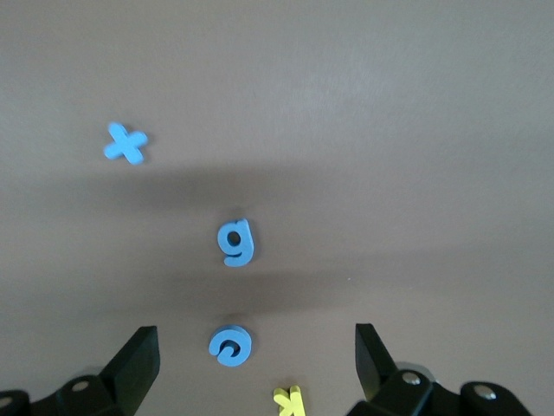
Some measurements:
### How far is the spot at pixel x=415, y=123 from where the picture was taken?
Approximately 9.0 inches

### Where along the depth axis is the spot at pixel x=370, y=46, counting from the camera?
Approximately 8.6 inches

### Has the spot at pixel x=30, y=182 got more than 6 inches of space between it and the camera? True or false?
True

